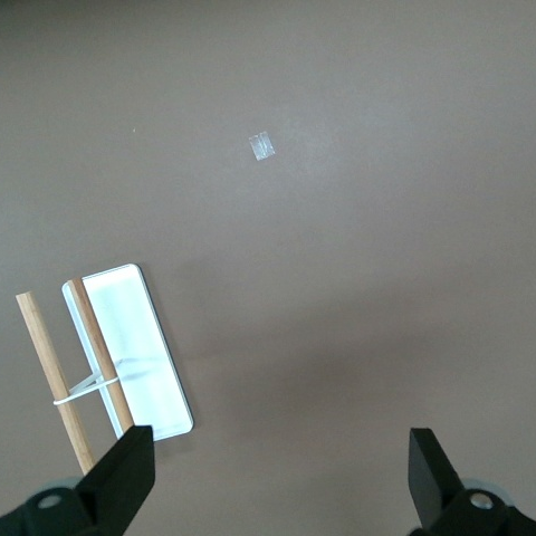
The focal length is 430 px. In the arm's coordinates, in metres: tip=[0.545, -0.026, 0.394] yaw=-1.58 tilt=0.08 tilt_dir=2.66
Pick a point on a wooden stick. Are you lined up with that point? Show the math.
Wooden stick: at (28, 304)
Spot straight below the gripper: (314, 271)
Offset right in the picture ≈ -0.255 m
Offset up in the picture ≈ 0.002 m
Picture right, in the arm's axes = (cos(yaw), sin(yaw)) = (cos(-1.58), sin(-1.58)) = (-0.009, -1.000)
Picture up, in the arm's axes = (-sin(yaw), cos(yaw)) = (1.000, -0.009)
Move = offset right × picture right + offset up × picture up = -0.255 × (-0.009, -1.000) + 0.002 × (1.000, -0.009) = (0.004, 0.255) m
Goal = tip + move = (0.545, -0.026) + (0.004, 0.255) = (0.549, 0.229) m
Length of the move = √(0.004² + 0.255²) = 0.255 m
Lined up (within 0.02 m)? 0.255 ≥ 0.02, so no
